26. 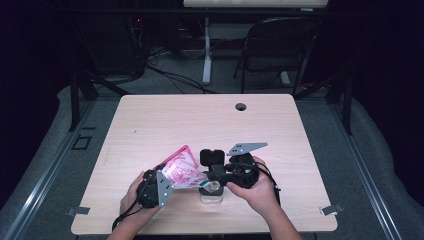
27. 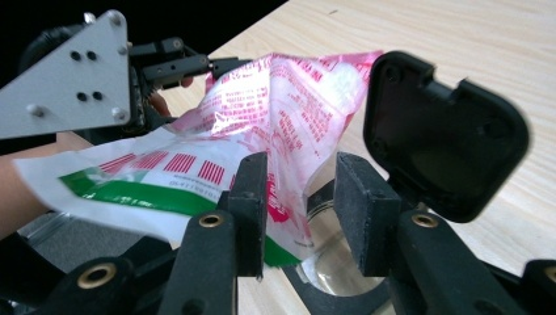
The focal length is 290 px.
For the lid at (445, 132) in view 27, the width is seven centimetres.
